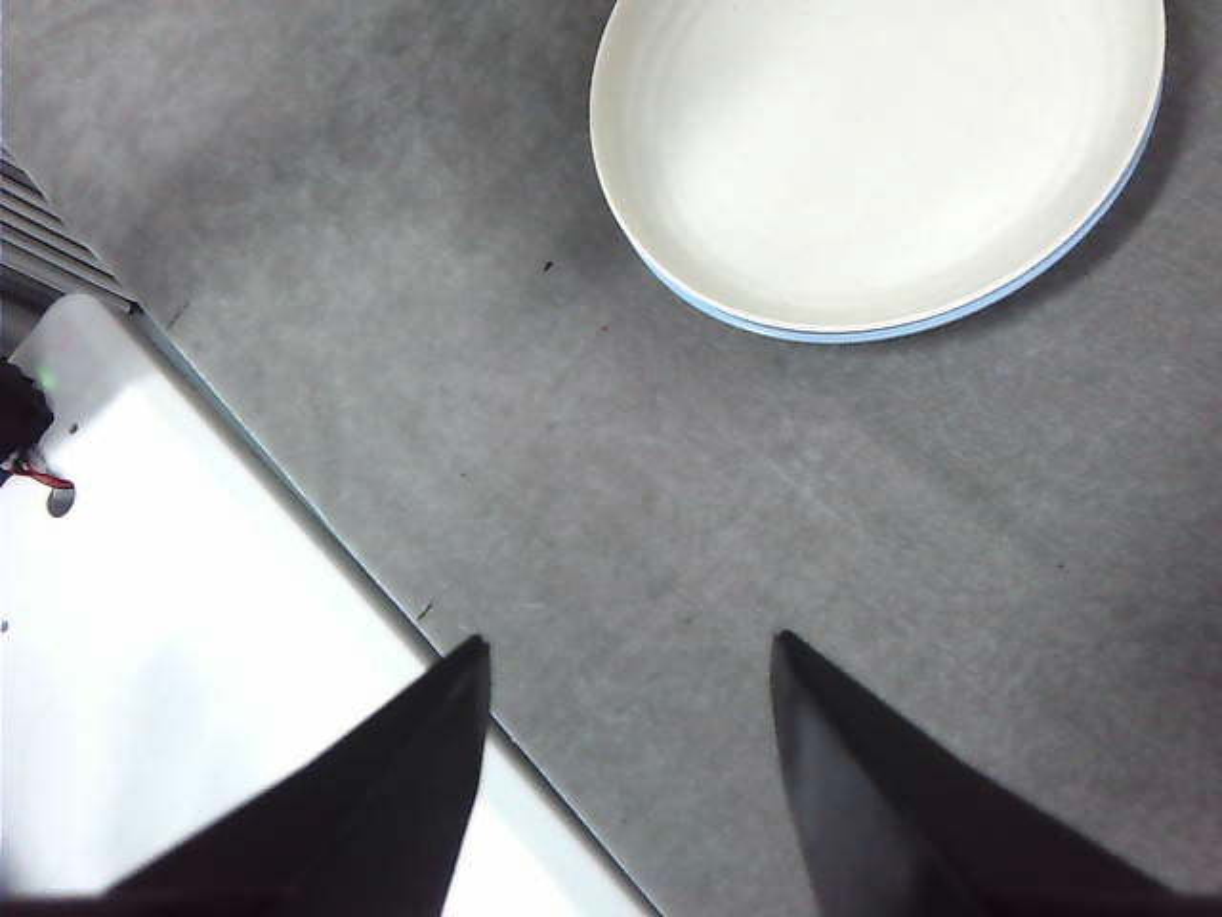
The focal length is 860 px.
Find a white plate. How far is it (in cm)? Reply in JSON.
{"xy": [869, 155], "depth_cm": 33.1}
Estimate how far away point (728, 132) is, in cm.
35.5
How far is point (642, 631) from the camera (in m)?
0.325
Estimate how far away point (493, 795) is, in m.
0.327
